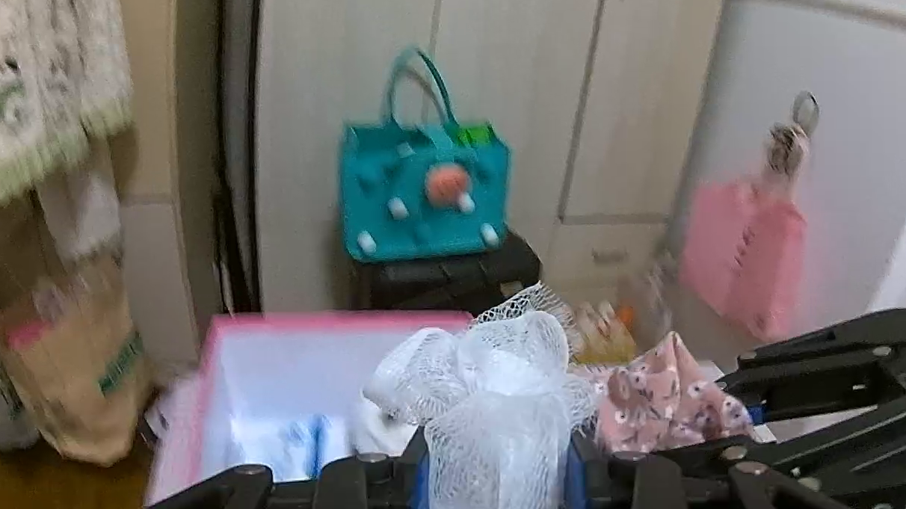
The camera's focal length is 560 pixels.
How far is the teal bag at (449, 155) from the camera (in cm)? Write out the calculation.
Real span ≈ 28.7 cm
Edge pixels: (339, 155), (510, 155)
Span in pixels = 510 - 339 = 171 px
Distance = focal length * real span / span in pixels = 560 * 28.7 / 171 = 94.0 cm
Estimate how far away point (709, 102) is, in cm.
125.2
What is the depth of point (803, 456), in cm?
12.1
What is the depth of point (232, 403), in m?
0.411
